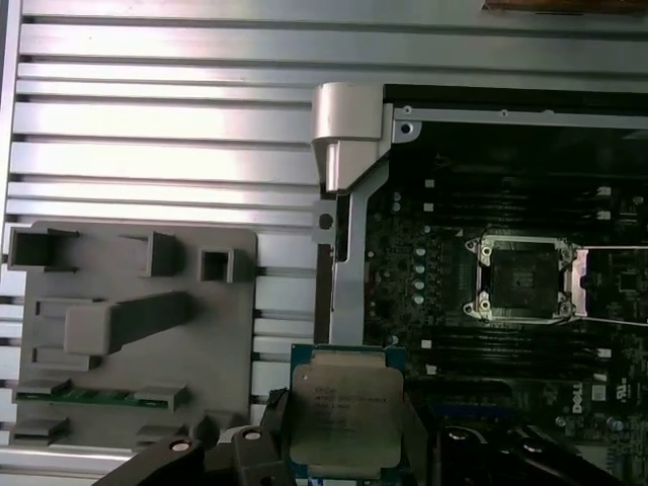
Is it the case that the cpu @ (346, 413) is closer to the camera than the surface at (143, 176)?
Yep
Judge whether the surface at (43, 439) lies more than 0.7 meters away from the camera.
Nope
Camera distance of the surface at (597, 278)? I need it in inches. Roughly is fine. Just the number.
14
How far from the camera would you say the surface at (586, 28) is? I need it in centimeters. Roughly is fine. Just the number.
38
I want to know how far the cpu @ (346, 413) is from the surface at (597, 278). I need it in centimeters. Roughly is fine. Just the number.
31
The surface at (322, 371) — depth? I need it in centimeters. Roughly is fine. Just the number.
15
